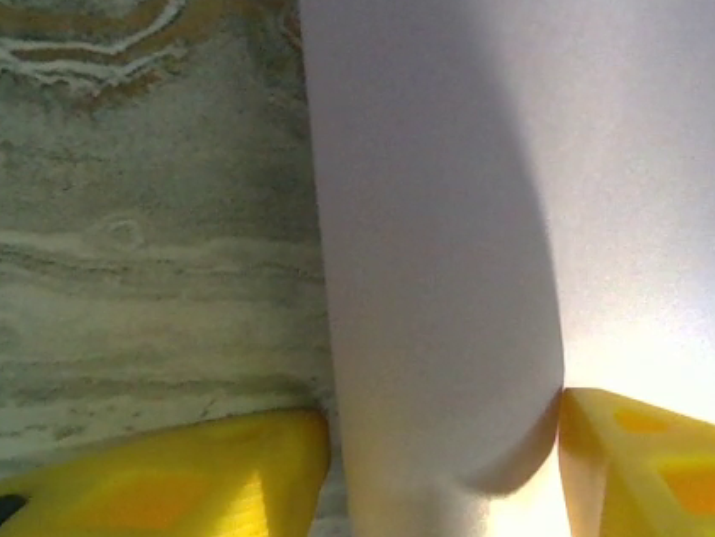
The raised paper near (579,22): lateral and vertical shift needed to align the TCP?
Right 0.7 inches, then up 2.1 inches
At what distance from the camera does the raised paper near (579,22) appear?
Approximately 3.1 inches
